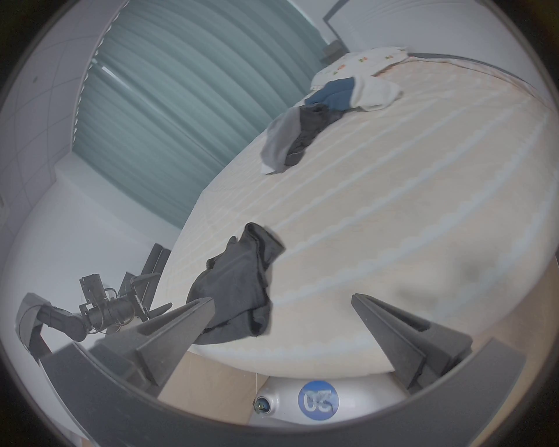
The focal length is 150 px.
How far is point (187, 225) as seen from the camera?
1131 millimetres

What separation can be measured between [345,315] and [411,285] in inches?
3.12

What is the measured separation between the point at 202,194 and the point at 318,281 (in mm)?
1631

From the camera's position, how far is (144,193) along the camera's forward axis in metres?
1.903

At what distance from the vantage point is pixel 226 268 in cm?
34.3

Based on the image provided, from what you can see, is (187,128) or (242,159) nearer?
(242,159)

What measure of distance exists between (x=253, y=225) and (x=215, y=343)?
26.3 cm

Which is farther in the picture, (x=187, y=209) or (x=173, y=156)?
(x=187, y=209)

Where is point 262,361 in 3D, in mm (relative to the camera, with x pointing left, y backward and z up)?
(26, -180, -209)

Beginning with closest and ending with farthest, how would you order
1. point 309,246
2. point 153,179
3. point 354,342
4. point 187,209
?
point 354,342 → point 309,246 → point 153,179 → point 187,209

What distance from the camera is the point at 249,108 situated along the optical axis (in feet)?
4.203

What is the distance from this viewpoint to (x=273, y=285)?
24.4 centimetres

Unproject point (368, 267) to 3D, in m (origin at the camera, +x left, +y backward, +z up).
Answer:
(-0.106, -0.160, -0.052)

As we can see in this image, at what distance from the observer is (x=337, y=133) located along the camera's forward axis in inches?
14.48

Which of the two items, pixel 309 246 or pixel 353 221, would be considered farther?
pixel 309 246

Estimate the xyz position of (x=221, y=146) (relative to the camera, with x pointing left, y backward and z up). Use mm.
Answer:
(665, -1557, 887)

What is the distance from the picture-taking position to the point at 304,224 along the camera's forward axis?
0.274m

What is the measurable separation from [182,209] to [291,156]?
7.973 feet

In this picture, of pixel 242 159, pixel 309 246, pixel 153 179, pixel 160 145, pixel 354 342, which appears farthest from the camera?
pixel 153 179

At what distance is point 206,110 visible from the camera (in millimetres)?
1240

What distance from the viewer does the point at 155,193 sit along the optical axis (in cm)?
194.0

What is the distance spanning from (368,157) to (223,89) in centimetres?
162.6

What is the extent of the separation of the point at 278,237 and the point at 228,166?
127.4 centimetres
